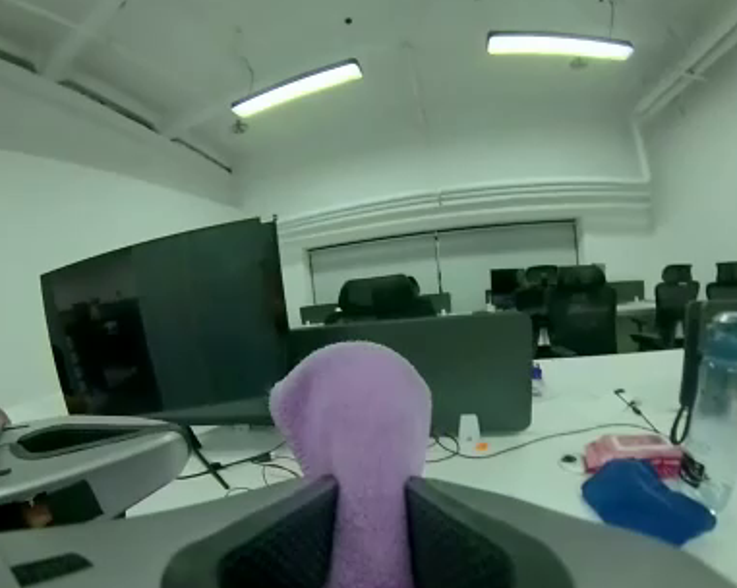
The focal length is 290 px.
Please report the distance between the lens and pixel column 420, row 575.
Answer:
75mm
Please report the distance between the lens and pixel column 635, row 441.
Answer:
325mm
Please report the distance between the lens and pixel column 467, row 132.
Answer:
3079mm
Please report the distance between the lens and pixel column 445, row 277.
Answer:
3714mm
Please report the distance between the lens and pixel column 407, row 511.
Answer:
88mm
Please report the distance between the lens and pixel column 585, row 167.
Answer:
2711mm
